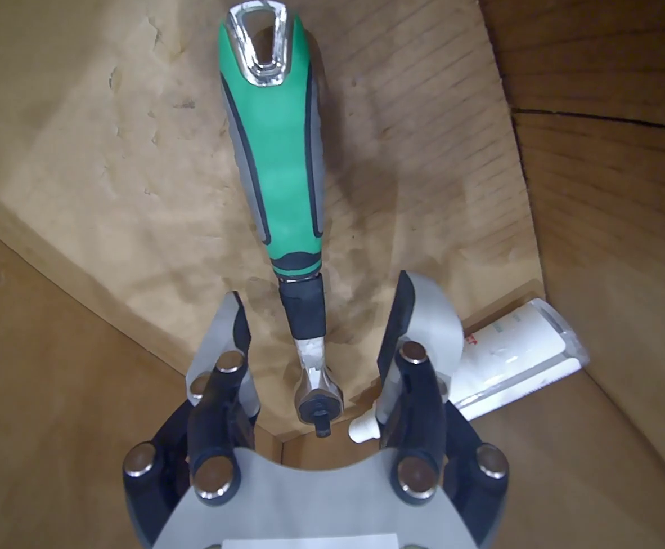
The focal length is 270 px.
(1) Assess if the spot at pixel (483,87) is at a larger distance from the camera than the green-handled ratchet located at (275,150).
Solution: yes
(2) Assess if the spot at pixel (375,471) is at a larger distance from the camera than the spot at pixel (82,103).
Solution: no
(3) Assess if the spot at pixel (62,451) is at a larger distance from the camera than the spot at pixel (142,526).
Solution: yes
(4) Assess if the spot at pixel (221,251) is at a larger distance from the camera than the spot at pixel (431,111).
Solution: yes
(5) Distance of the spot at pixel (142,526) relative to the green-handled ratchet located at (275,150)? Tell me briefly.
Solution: Just about 9.9 cm.
